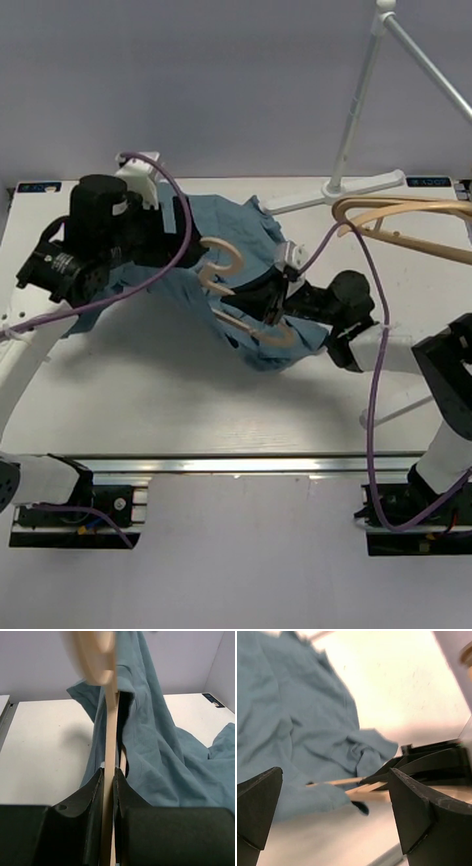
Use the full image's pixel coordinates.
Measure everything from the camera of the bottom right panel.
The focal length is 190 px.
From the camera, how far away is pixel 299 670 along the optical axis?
447 mm

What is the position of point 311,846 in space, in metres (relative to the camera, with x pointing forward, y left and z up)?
(0.411, 0.095, -0.214)

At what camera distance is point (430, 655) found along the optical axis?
66.6 cm

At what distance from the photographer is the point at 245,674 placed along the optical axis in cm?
39.8

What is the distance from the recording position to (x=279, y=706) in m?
0.43

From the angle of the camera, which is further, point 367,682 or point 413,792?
point 367,682

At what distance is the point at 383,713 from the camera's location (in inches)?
21.53

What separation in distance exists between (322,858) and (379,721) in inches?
14.48

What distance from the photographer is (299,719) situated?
1.443 ft

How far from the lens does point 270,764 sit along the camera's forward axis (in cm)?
40.1

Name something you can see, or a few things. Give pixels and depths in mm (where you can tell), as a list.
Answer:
- t-shirt (261, 704): 408 mm
- hanger (349, 781)

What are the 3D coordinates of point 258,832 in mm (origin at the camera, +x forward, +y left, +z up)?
(106, 55, -48)

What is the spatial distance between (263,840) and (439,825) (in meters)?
0.10

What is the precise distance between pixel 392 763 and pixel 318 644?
1.297 ft

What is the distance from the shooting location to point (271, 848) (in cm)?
37.9

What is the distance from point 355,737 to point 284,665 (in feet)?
0.77

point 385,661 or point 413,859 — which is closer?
point 413,859

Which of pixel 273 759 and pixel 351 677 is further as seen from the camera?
pixel 351 677
